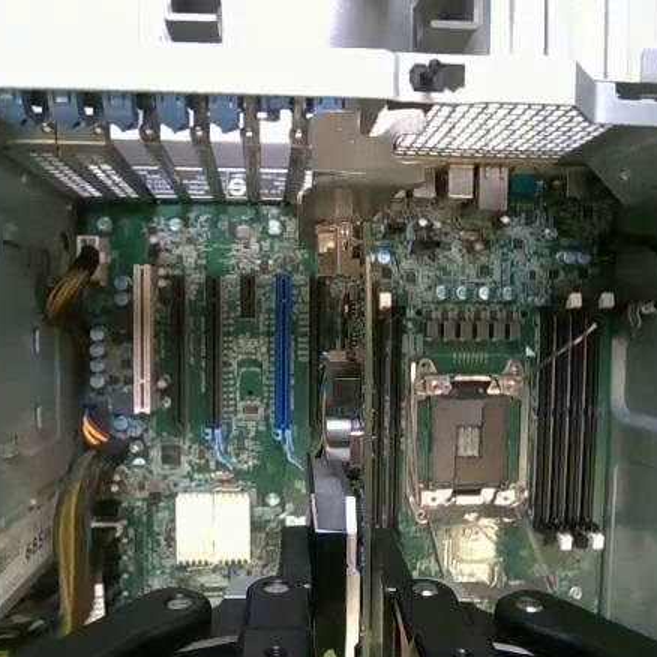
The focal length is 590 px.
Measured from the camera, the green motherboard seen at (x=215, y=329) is 34.4 cm away.
